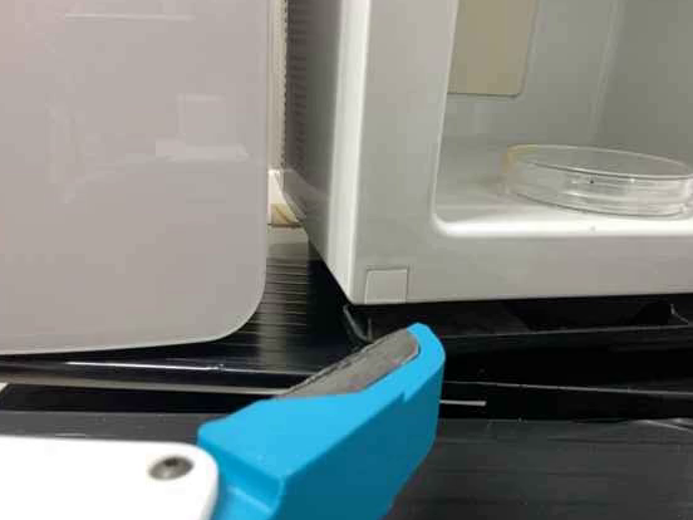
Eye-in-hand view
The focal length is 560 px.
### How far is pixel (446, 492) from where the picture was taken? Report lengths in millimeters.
approx. 211 millimeters

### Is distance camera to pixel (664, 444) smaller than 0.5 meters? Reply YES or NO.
YES

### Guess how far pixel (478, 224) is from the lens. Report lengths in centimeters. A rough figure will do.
approx. 28 centimeters

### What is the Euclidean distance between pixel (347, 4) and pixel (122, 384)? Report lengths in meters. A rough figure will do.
approx. 0.21 meters

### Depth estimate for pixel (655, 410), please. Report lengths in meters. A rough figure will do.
approx. 0.29 meters

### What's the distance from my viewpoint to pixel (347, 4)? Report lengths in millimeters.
approx. 249 millimeters

